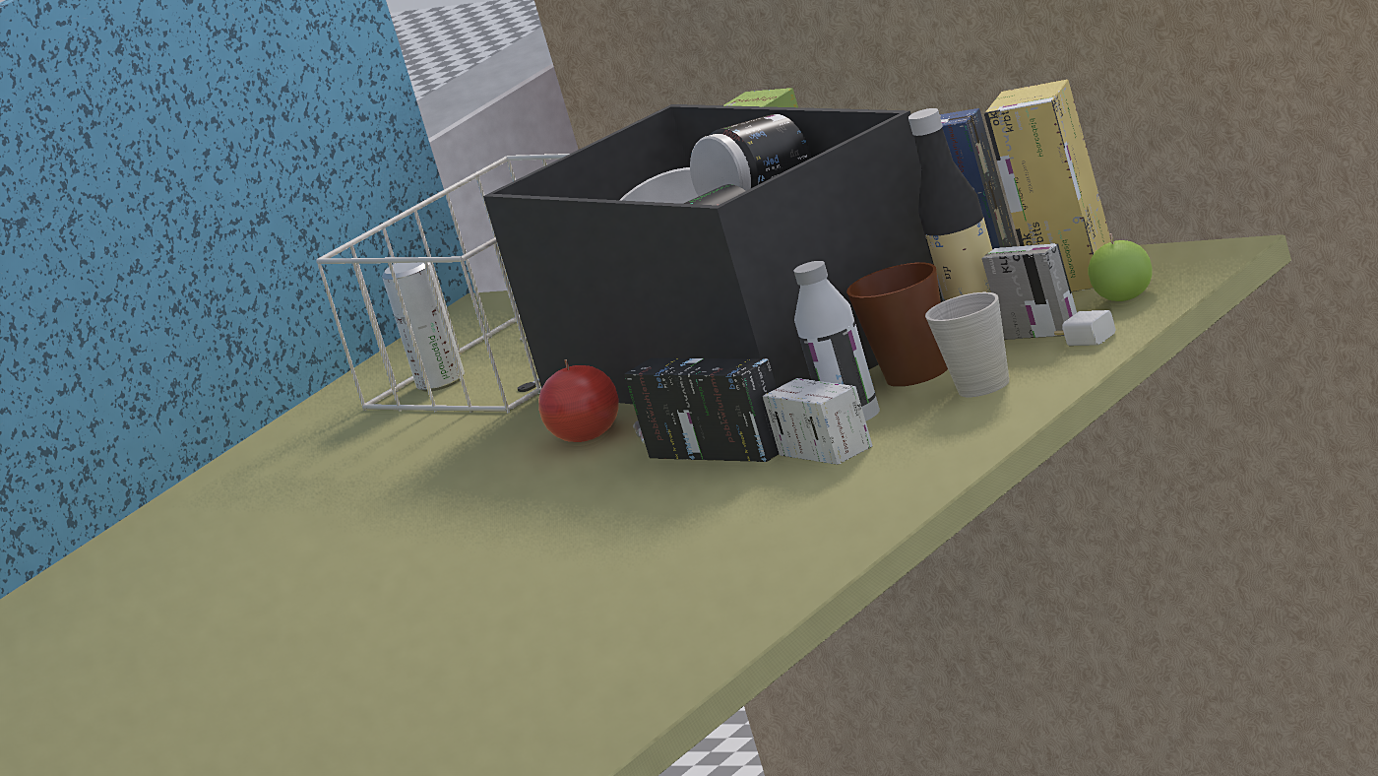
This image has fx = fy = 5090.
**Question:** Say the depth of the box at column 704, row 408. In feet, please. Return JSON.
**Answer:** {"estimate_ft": 15.9}

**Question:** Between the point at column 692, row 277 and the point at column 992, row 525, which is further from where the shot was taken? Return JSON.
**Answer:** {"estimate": "point at column 992, row 525"}

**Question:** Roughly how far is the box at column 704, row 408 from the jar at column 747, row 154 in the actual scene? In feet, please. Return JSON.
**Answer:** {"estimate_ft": 1.1}

